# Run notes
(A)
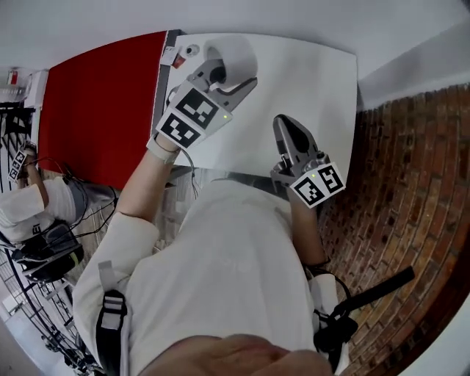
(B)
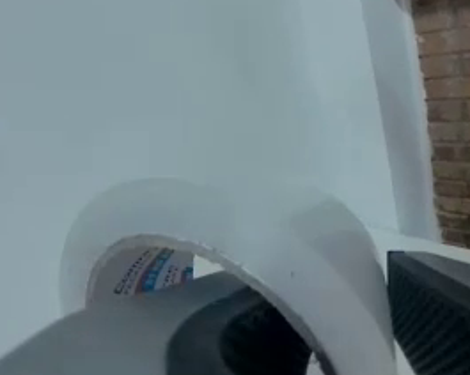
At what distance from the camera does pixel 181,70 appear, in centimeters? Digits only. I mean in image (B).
45.2

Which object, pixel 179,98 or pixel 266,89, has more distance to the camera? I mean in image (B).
pixel 266,89

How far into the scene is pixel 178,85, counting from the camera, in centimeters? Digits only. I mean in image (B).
45.7

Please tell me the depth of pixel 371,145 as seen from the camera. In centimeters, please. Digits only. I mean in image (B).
57.2

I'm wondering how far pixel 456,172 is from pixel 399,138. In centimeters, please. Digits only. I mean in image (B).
23.5

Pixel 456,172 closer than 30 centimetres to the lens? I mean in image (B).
No

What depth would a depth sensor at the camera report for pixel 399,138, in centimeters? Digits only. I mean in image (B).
56.0

